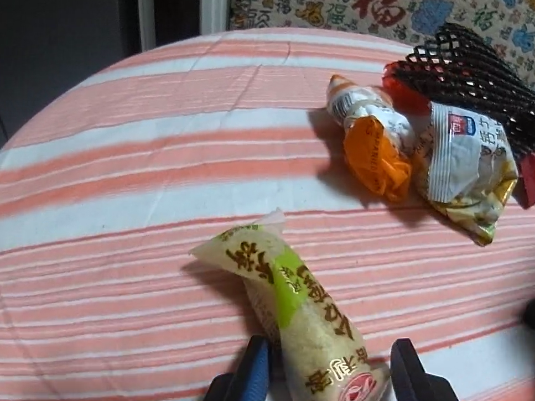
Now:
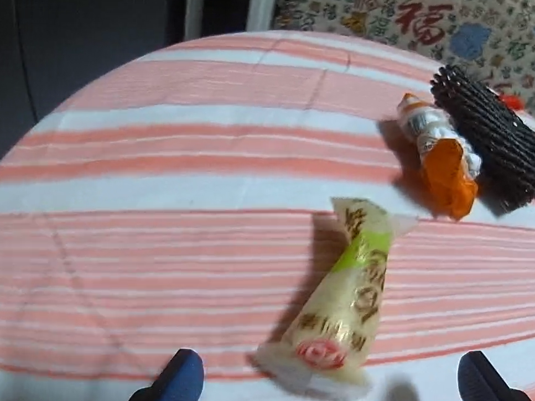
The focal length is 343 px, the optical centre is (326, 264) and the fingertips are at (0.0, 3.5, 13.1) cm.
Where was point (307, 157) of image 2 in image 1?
[222, 161]
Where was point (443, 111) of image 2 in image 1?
[376, 89]
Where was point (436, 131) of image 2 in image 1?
[362, 110]
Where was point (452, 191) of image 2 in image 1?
[378, 175]
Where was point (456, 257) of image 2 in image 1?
[390, 249]
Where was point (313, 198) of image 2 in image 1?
[223, 204]
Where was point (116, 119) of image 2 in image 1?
[49, 152]
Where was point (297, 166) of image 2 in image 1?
[211, 172]
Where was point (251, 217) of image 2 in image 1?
[158, 234]
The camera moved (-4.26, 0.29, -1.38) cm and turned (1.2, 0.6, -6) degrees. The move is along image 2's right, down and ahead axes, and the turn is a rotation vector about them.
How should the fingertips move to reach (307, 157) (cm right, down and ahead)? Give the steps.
Match in image 1: (222, 161)
Lens distortion: small
With the camera's turn undone = (222, 161) rotated by (-1.2, -0.6, 6) degrees = (230, 158)
Parallax in x = 230 − 307 = -77 px
Pixels from centre = 230 − 326 = -96 px
Depth = (focal length × move right − pixels from centre × move ahead) / parallax = (343 × (-4.26) − (-96) × (-1.38)) / (-77) = (-1461.18 − 132.48) / (-77) = -1593.66 / (-77) = 20.7 cm
Right of the camera ≈ -1.2 cm
Down from the camera ≈ -6.6 cm
Offset = (right, down, depth) − fingertips = (-1.2, -6.6, 20.7) − (0.0, 3.5, 13.1) = (-1.2, -10.1, 7.6) cm
Between the fingers? no
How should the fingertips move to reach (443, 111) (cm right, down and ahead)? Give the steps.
Match in image 1: (376, 89)
Lens distortion: too large to triangulate
Depth by eye ≈ 21.0 cm
Right of the camera ≈ 8.1 cm
Down from the camera ≈ -10.6 cm
Offset = (right, down, depth) − fingertips = (8.1, -10.6, 21.0) − (0.0, 3.5, 13.1) = (8.1, -14.1, 7.9) cm
Between the fingers? no
